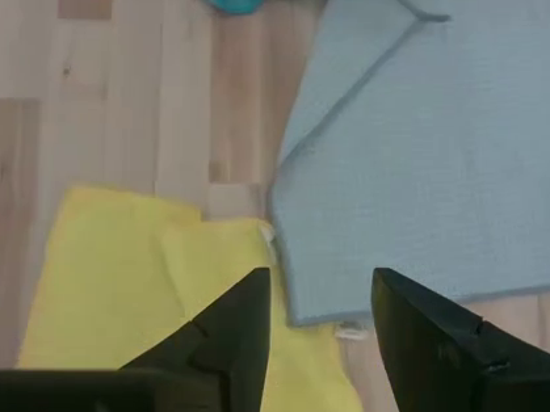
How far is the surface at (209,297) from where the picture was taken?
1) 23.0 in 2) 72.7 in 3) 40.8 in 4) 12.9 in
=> 4
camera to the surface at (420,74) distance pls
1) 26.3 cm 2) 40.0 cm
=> 2
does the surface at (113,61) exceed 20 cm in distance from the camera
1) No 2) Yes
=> 2
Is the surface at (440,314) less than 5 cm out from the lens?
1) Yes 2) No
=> 2
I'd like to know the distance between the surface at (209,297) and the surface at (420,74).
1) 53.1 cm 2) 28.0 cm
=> 2
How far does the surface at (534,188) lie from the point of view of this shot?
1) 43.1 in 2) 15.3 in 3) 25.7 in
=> 2
